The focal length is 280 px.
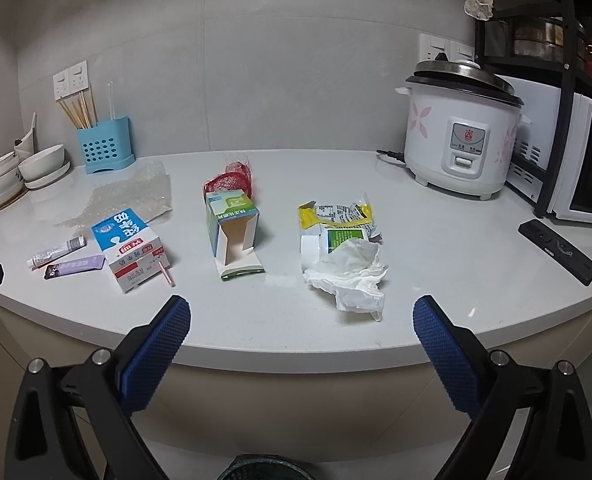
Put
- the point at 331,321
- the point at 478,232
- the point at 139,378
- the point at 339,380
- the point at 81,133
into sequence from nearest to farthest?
the point at 139,378 → the point at 331,321 → the point at 339,380 → the point at 478,232 → the point at 81,133

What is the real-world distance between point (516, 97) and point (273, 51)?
517mm

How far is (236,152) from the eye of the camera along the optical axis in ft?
2.116

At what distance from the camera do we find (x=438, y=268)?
28.5cm

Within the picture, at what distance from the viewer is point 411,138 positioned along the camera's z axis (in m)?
0.470

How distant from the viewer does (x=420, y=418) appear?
387 millimetres

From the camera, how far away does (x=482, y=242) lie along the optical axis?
324mm

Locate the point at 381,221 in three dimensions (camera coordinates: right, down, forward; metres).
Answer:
(0.119, -0.025, 0.374)

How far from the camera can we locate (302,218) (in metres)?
0.348

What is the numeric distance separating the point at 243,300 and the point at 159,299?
8.9cm

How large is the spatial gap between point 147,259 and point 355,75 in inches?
22.66

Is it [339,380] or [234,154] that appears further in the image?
[234,154]

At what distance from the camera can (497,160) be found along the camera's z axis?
1.217ft

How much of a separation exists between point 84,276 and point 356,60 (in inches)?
26.19

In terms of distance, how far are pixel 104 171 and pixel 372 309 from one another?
2.400 feet

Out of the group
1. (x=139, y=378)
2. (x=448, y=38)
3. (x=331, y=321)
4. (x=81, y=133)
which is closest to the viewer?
(x=139, y=378)

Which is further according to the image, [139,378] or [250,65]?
[250,65]

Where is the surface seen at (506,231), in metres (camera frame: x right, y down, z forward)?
(0.335, -0.007, 0.344)

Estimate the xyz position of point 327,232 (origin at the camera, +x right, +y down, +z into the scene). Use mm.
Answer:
(32, -7, 273)

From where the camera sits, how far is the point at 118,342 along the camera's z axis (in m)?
0.218

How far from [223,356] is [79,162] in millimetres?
850

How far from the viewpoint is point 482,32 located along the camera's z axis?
1.375 feet

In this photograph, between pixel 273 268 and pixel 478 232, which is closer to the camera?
pixel 273 268
